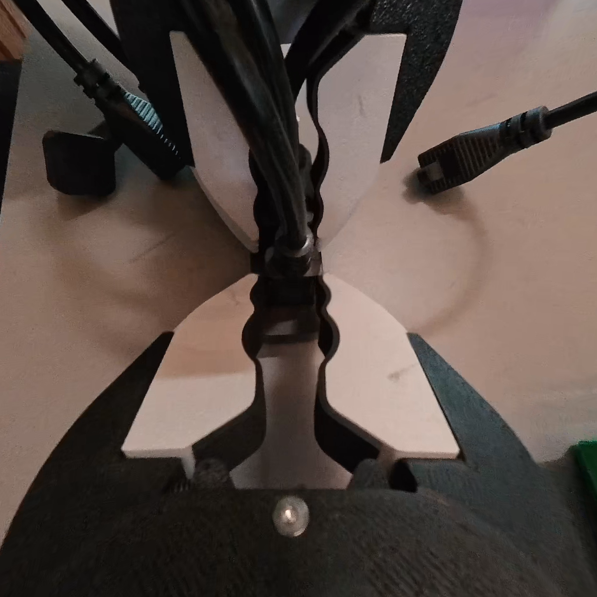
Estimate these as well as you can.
Question: What's the camera's distance to the block at (282, 303)? In centimeters, please.
Answer: about 14.8 centimeters

Question: Is point (429, 428) further away from the camera than the black stub at (79, 161)? (Y/N)
Answer: N

Question: Given point (42, 125) and point (34, 327), return the one closer to the camera.
Answer: point (34, 327)

Question: I need to know: is point (457, 300) nearer the camera than point (77, 374) is? (Y/N)
Answer: N

Question: Distance from camera to point (409, 209) minus distance to point (219, 562): what is it? In centimeters, please.
Answer: about 16.5 centimeters

Question: what is distance between the black stub at (79, 161) and the block at (282, 303)
In centimeters, please.
Answer: about 14.7 centimeters

